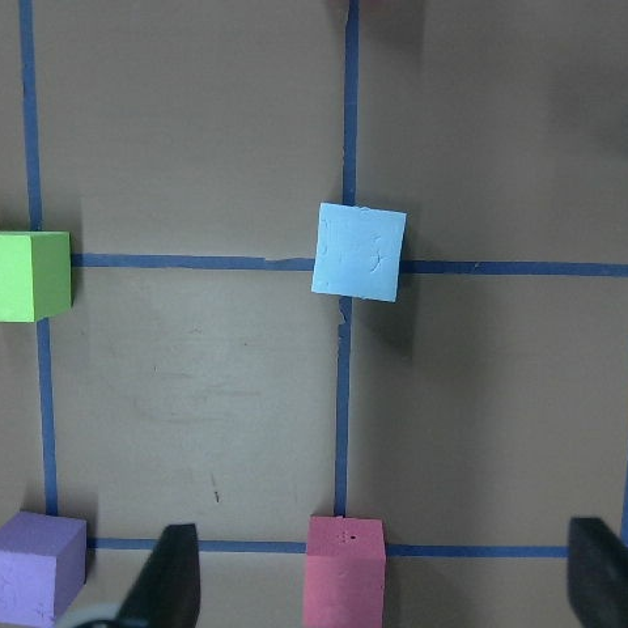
How far in front of the tool tip does the pink cube located at x=347, y=550 sit along the gripper's axis, ignoring sideways offset?
Answer:
~0.281 m
Tell me the up/down offset of the pink cube located at x=347, y=550 relative to the end effector's line of sight in the wrist image.
Answer:
down by 0.151 m
Exercise: find the lateral displacement from the fingertips to the pink cube located at x=347, y=550.
Answer:
left by 0.003 m
